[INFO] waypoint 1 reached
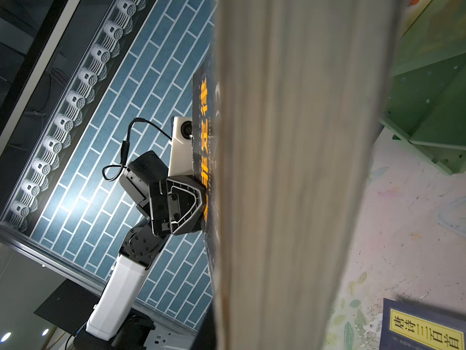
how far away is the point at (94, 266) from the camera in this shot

Somewhere near 69.9 cm.

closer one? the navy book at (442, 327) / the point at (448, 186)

That would be the navy book at (442, 327).

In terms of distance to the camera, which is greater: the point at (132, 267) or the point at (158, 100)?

The point at (158, 100) sits farther back.

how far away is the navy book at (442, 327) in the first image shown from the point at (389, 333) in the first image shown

Close to 7.7 cm.

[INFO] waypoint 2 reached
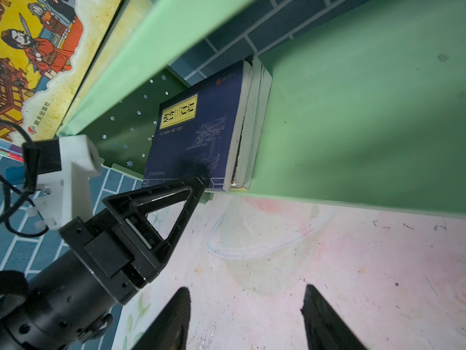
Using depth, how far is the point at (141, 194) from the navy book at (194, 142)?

Approximately 9.3 cm.

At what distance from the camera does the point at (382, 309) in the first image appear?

Estimated at 34.3 cm.

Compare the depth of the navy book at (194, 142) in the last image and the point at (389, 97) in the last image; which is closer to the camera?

The point at (389, 97) in the last image sits closer.

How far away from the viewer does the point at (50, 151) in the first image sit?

Roughly 65.6 cm.

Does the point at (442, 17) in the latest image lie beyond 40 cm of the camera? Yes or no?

no

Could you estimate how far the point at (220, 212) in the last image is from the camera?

Somewhere near 41.7 cm.

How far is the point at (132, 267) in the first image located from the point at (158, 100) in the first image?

Straight line: 48.6 cm.

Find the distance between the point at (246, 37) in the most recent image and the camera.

Depth: 35.0 cm.

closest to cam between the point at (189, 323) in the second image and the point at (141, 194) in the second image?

The point at (189, 323) in the second image.

